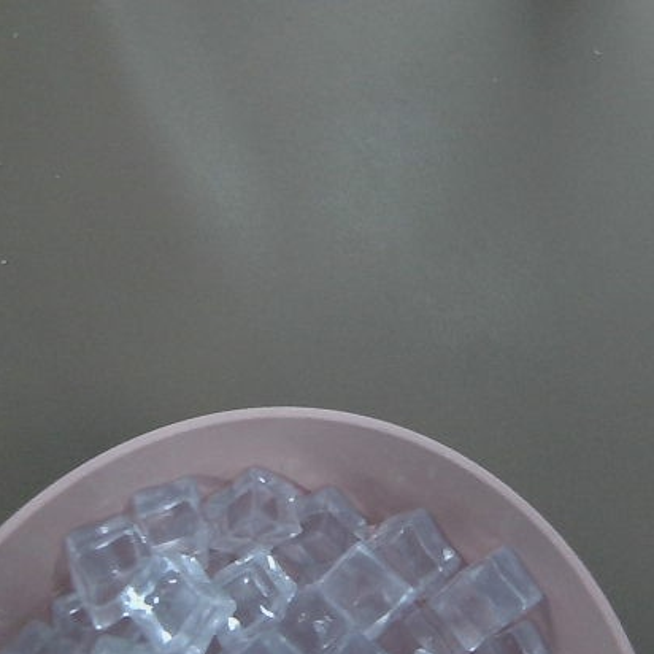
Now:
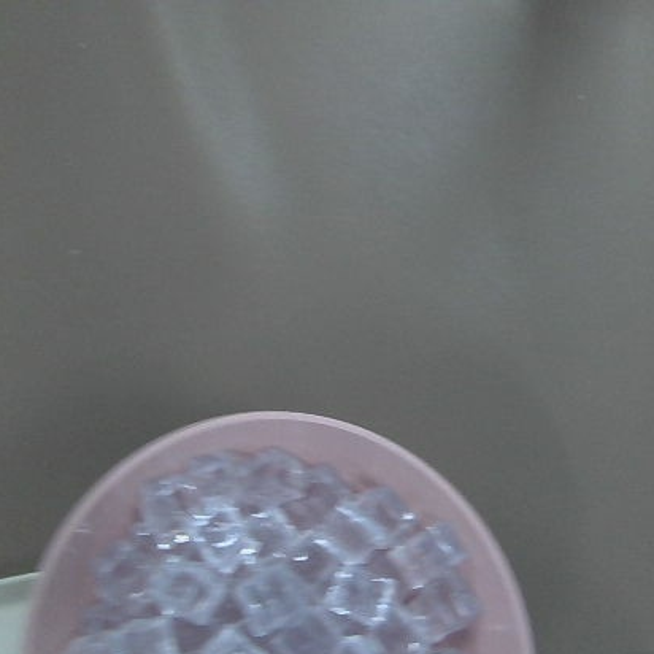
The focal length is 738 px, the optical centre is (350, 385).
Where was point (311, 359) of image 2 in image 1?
[295, 367]
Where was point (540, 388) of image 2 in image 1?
[587, 380]
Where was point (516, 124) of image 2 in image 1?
[512, 84]
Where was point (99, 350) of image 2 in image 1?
[15, 377]
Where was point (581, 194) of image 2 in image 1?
[600, 154]
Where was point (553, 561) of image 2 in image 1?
[639, 600]
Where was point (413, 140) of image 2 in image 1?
[393, 108]
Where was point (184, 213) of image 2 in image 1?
[121, 205]
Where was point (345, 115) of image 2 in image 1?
[309, 85]
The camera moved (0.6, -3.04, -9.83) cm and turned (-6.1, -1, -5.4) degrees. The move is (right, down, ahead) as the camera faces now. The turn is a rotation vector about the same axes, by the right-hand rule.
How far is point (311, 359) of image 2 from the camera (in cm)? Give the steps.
Same point in image 1: (295, 367)
Lens distortion: small
Corrected for the turn = (295, 367) rotated by (6.1, 1, 5.4) degrees = (313, 284)
Parallax in y = 284 − 359 = -75 px
Pixels from centre = 284 − 385 = -101 px
Depth = (focal length × move down − pixels from centre × move ahead) ÷ parallax = (738 × (-3.04) − (-101) × (-9.83)) ÷ (-75) = (-2243.52 − 992.83) ÷ (-75) = -3236.35 ÷ (-75) = 43.2 cm
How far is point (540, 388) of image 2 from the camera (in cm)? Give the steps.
Same point in image 1: (587, 380)
Lens distortion: small
Corrected for the turn = (587, 380) rotated by (6.1, 1, 5.4) degrees = (606, 324)
Parallax in x = 606 − 540 = 66 px
Pixels from centre = 606 − 350 = 256 px
Depth = (focal length × move right − pixels from centre × move ahead) ÷ parallax = (738 × 0.6 − 256 × (-9.83)) ÷ 66 = (442.8 − (-2516.48)) ÷ 66 = 2959.28 ÷ 66 = 44.8 cm
